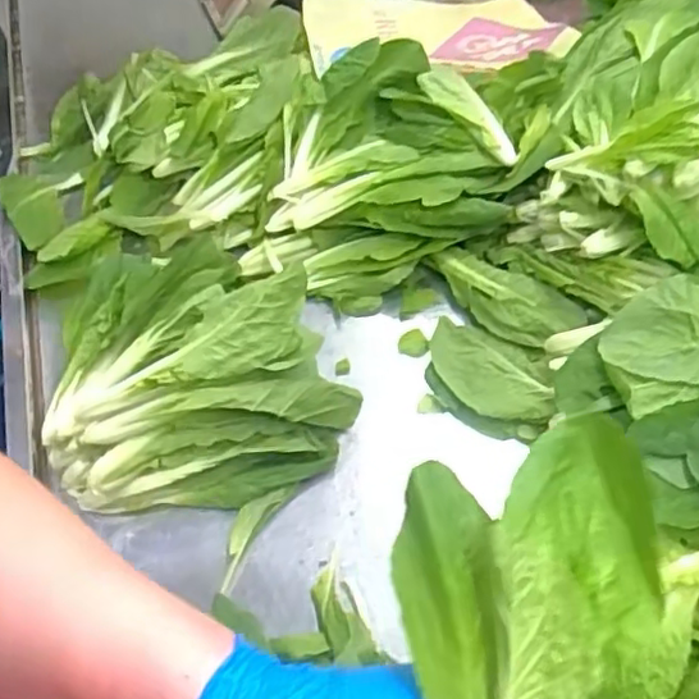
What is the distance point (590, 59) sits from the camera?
0.665 meters

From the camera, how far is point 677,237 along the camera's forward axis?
560 millimetres

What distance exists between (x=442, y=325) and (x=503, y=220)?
104 mm

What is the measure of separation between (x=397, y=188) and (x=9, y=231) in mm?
379

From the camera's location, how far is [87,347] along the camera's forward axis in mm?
626

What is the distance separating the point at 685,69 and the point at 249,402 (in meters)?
0.426

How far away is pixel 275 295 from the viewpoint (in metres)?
0.584

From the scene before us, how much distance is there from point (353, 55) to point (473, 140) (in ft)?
0.419

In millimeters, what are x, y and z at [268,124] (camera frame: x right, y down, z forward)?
(-76, -211, 721)

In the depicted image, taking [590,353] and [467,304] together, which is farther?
[467,304]

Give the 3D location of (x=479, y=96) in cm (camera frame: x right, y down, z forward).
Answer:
(11.9, -23.2, 70.5)

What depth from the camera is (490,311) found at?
65.9 centimetres

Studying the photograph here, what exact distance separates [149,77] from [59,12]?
0.488 metres

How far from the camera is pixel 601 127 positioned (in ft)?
2.042

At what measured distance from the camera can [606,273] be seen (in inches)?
24.20

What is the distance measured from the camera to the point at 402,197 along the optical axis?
2.206 feet

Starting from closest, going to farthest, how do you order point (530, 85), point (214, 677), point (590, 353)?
point (214, 677), point (590, 353), point (530, 85)

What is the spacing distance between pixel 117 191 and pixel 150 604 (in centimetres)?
56.1

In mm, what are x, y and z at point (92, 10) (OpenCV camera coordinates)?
(-409, -541, 1225)

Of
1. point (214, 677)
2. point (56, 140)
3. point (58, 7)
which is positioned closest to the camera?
point (214, 677)

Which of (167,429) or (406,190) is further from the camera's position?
(406,190)

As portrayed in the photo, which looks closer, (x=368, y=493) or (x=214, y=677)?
(x=214, y=677)

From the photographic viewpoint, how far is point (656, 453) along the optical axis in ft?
1.647
